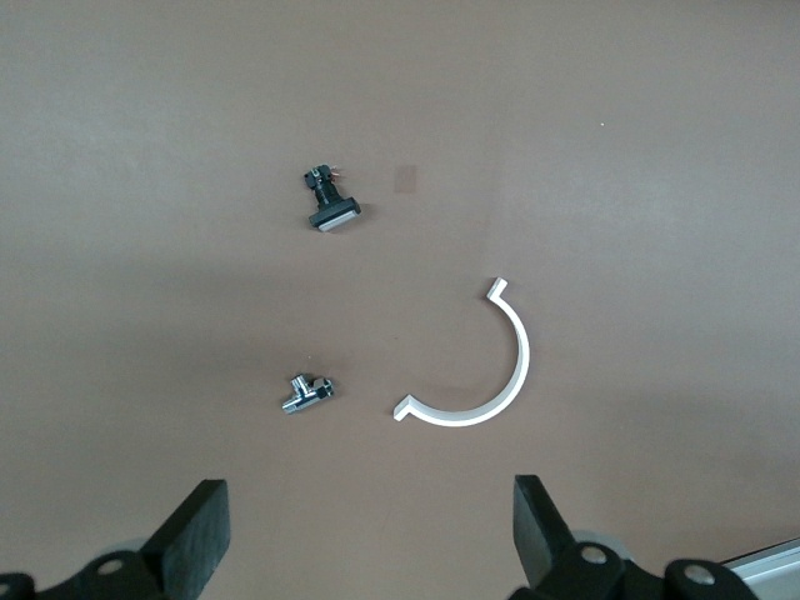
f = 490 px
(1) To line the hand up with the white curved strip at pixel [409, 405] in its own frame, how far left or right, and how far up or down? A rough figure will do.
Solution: Right by 0.02 m; down by 0.08 m.
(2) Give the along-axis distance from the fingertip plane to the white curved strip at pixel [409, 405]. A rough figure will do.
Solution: Roughly 0.37 m.
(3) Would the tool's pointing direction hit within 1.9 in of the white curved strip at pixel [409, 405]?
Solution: No
